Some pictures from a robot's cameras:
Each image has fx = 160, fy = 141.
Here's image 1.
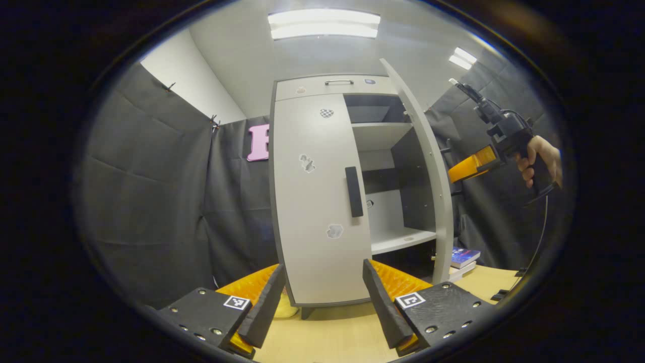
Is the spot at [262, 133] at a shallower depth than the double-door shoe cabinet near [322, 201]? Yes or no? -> No
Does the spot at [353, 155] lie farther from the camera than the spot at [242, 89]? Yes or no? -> No
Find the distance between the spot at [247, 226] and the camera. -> 38.6 inches
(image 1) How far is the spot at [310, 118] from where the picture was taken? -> 20.5 inches
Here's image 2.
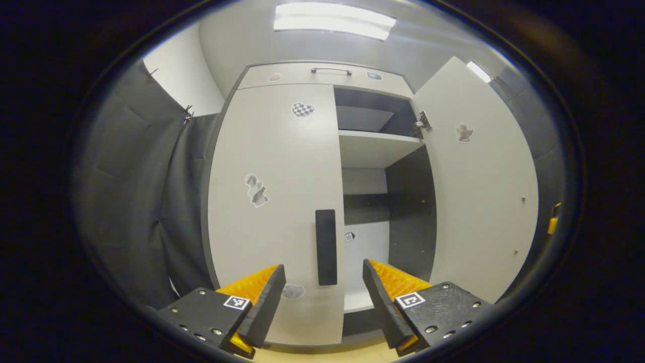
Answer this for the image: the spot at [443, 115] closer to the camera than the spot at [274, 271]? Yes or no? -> No
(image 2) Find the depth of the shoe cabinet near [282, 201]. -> 11.0 inches
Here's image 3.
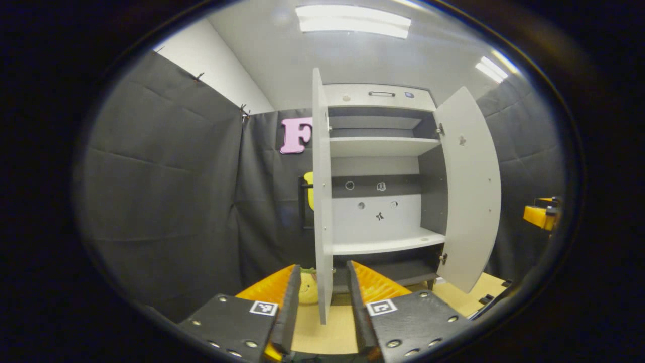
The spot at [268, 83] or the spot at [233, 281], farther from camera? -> The spot at [268, 83]
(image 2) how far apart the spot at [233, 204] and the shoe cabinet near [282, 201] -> 3.9 inches
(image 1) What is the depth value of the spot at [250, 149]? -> 43.2 inches
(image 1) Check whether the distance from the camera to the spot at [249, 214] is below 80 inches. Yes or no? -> Yes
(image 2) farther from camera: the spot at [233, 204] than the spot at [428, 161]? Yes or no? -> No
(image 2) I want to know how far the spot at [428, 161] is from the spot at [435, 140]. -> 2.7 inches
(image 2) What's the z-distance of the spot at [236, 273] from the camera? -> 9.5 inches
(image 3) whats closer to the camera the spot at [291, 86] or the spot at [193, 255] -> The spot at [193, 255]
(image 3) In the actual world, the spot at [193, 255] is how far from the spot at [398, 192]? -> 41.0 inches
